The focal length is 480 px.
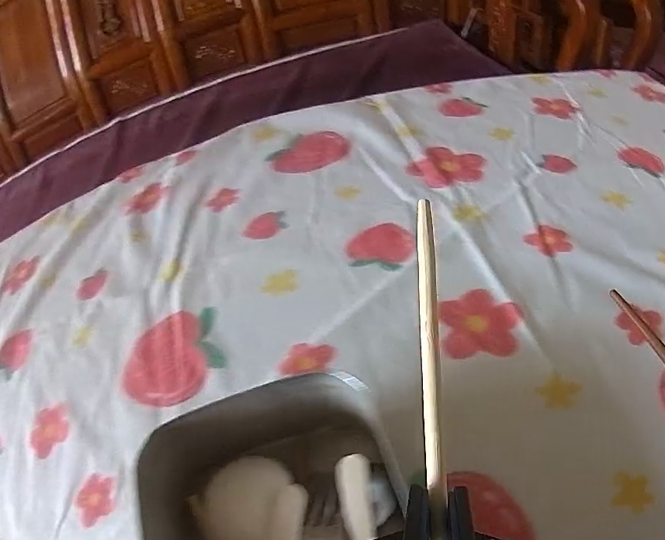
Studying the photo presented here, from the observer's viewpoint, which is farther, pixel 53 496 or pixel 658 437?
pixel 53 496

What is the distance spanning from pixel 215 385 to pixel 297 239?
0.13 meters

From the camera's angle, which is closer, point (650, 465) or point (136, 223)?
point (650, 465)

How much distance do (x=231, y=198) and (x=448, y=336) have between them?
25.2 cm

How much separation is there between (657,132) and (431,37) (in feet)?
2.17

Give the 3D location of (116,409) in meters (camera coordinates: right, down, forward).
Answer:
(-0.155, 0.086, 0.300)

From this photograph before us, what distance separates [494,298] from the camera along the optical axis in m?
0.30

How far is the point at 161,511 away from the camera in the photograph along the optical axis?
0.670ft

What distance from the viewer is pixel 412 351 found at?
0.28m

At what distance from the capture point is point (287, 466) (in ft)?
0.79

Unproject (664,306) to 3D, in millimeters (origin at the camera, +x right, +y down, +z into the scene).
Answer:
(222, 15, 267)

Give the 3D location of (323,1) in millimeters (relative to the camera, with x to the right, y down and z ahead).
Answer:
(-55, -641, 1010)

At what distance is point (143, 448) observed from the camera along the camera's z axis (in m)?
0.21

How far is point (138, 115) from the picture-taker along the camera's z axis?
1.00m

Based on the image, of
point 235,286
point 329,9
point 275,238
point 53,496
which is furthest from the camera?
point 329,9

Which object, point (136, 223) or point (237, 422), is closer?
point (237, 422)

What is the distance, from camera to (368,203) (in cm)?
39.0

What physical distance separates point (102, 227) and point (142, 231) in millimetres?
67

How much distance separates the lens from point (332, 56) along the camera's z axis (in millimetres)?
974

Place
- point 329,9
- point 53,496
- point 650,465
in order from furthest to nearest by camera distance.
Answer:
point 329,9
point 53,496
point 650,465

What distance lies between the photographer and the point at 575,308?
0.28m

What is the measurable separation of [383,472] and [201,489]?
0.10m

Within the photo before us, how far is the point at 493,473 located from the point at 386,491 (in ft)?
0.19
